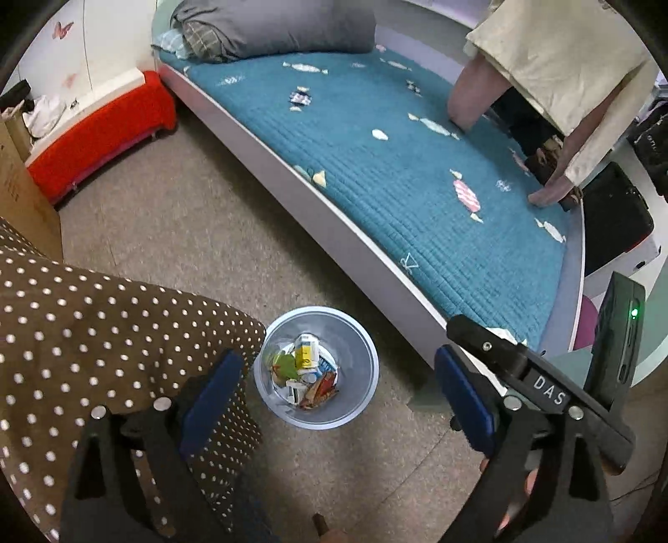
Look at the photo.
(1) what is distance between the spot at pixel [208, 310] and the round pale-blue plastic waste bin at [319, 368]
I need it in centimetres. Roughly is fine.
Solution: roughly 53 centimetres
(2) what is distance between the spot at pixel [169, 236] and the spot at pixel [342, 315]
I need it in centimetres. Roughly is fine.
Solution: roughly 71 centimetres
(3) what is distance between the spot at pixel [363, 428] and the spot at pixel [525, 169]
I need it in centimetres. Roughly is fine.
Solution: roughly 110 centimetres
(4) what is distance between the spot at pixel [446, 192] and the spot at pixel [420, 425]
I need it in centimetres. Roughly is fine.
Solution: roughly 70 centimetres
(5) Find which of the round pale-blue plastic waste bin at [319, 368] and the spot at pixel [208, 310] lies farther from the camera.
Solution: the round pale-blue plastic waste bin at [319, 368]
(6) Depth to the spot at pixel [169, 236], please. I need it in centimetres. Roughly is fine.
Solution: roughly 78 centimetres
